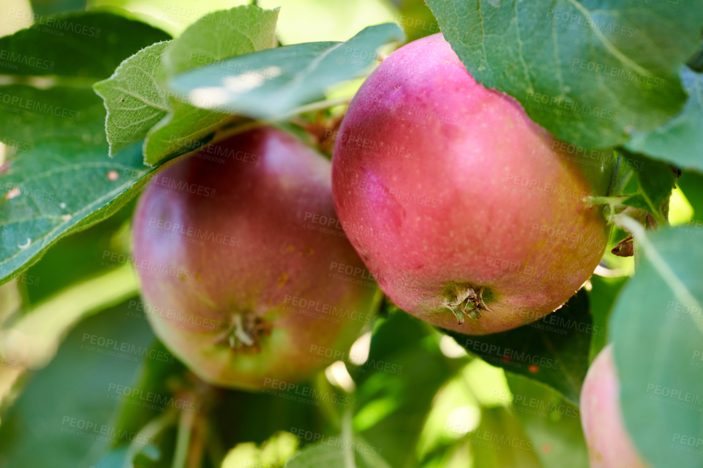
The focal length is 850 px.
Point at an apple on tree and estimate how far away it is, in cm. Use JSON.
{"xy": [460, 196], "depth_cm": 19.5}
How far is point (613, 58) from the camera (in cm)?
18.9
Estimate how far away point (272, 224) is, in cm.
26.4
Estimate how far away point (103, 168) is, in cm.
26.4
